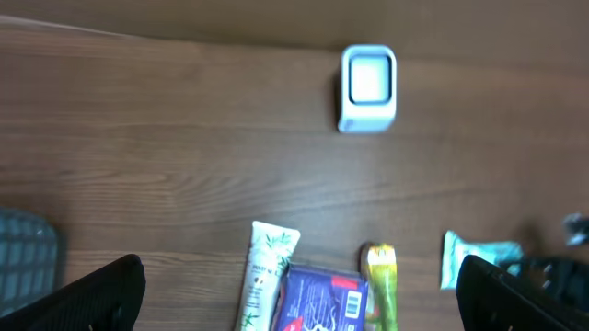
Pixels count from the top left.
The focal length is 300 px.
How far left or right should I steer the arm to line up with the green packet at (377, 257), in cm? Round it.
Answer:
right by 12
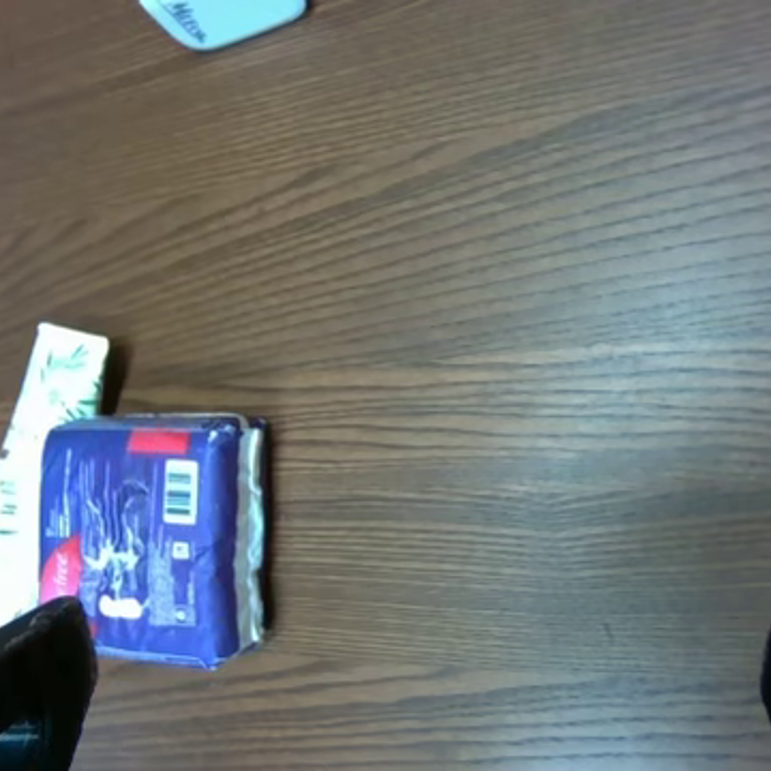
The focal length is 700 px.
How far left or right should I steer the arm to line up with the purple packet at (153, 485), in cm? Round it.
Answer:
left by 15
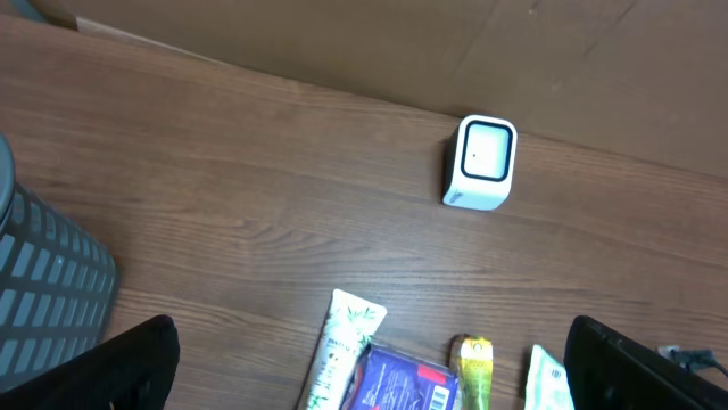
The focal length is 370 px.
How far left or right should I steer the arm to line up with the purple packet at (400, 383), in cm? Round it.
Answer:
right by 4
